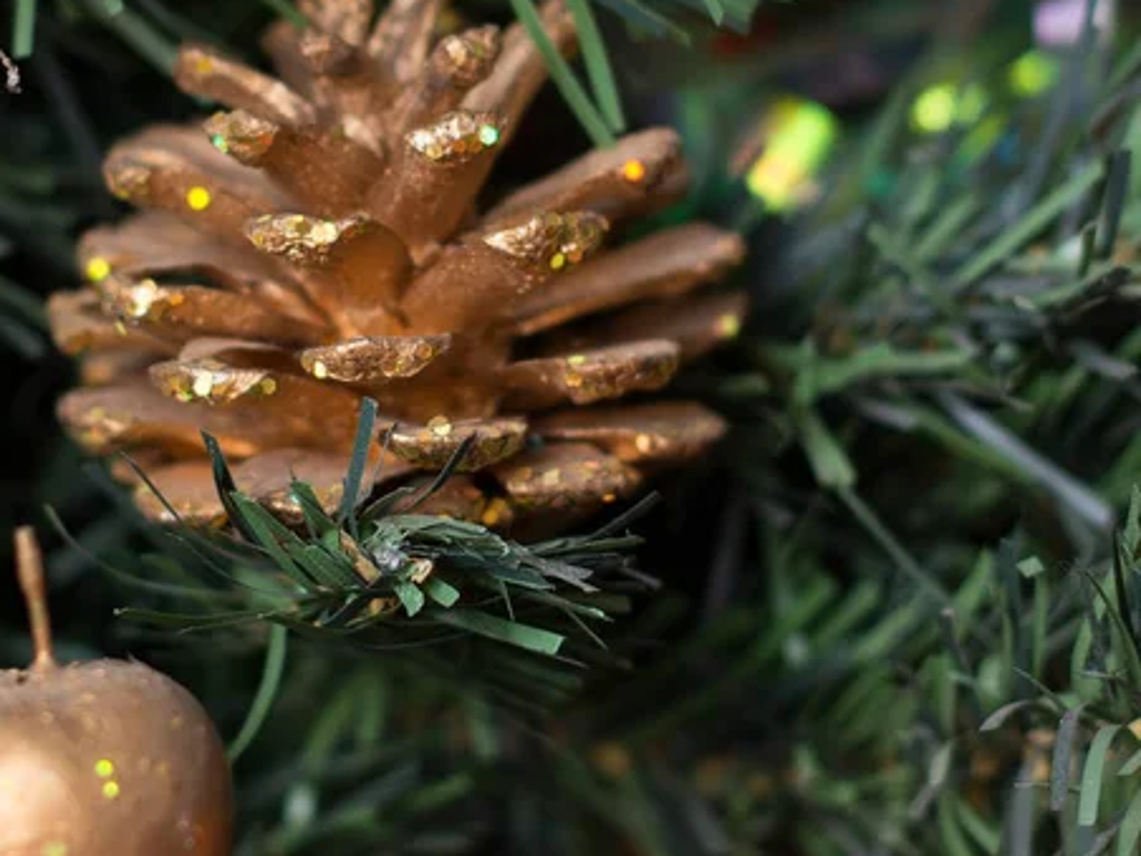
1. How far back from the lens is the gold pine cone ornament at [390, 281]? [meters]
Estimated at 0.207 m.
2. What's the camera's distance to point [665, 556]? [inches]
The depth is 9.9 in.
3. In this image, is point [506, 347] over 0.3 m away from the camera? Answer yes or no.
No
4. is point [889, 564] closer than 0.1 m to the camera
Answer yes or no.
No
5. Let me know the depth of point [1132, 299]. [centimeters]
Roughly 22.1 cm.
